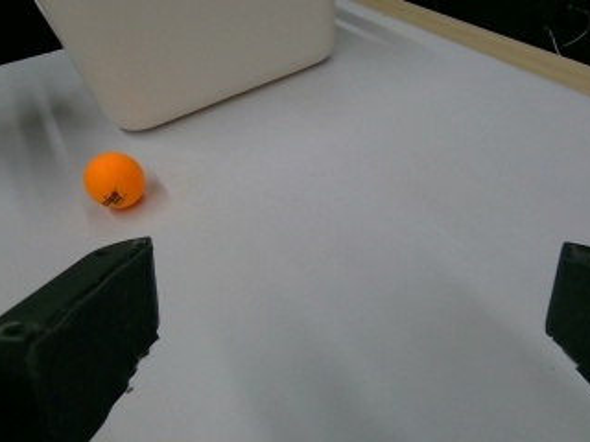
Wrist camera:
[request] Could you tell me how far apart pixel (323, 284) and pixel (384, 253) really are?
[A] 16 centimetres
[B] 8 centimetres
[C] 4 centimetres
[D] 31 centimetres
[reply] C
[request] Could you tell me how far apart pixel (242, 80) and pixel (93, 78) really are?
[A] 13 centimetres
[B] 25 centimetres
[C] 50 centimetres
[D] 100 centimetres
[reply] A
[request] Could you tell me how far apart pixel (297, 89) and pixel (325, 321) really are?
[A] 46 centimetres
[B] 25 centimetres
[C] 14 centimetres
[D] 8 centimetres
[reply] B
